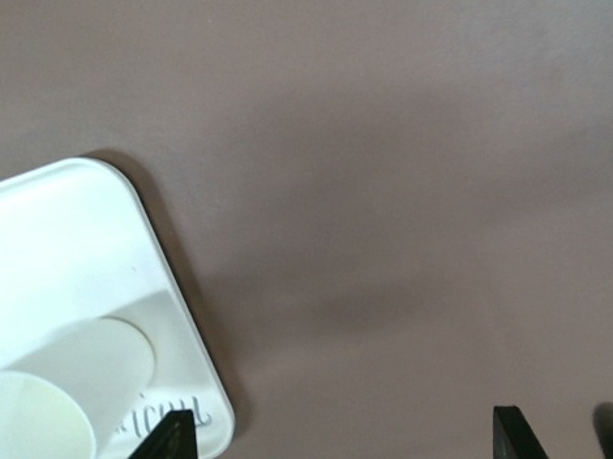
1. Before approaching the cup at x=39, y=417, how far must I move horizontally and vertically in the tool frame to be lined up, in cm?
19.4cm left, then 7.0cm down.
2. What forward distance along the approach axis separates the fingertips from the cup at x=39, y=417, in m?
0.136m.
